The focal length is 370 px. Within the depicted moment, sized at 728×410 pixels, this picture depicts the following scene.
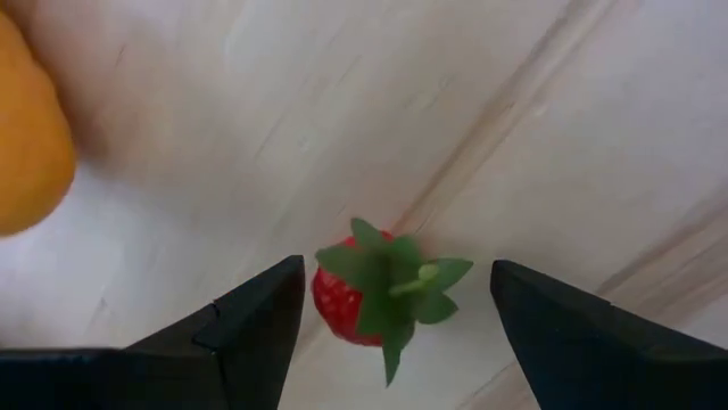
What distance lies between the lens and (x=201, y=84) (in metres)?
0.117

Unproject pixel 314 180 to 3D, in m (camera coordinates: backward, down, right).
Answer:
(-0.116, -0.009, -0.017)

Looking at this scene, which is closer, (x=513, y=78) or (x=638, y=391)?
(x=638, y=391)

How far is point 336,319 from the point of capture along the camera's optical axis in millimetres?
99

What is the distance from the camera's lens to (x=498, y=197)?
0.341 ft

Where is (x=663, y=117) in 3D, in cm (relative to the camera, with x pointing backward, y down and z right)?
(-9.0, -2.2, 7.3)

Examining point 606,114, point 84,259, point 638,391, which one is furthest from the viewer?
point 84,259

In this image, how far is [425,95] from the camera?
101 mm

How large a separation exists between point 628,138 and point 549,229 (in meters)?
0.030

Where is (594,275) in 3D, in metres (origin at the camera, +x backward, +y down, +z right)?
(-0.103, 0.019, 0.064)

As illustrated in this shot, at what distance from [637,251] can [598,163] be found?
27mm

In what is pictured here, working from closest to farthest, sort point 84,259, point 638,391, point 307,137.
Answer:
point 638,391 → point 307,137 → point 84,259

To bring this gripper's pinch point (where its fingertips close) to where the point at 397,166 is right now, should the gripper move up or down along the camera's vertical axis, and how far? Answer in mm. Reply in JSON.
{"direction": "up", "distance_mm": 31}

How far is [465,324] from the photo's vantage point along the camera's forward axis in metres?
0.116

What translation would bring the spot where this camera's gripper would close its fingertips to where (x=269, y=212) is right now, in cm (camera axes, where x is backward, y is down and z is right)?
(-1.3, -1.8, -4.3)

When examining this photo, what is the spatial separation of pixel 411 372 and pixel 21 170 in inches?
5.24

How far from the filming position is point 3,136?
0.102 m

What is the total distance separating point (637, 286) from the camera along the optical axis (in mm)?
101

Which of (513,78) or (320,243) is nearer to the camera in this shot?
(513,78)

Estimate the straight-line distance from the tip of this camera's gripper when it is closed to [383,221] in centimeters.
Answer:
1.6

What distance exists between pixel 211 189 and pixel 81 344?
0.109 meters

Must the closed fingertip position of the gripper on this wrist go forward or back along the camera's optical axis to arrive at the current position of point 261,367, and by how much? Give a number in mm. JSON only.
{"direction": "back", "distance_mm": 35}

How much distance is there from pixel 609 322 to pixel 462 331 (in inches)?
2.19

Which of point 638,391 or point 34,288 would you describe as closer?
point 638,391

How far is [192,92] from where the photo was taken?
0.118 metres

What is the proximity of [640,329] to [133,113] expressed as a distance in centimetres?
15.2

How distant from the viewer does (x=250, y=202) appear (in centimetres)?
12.4
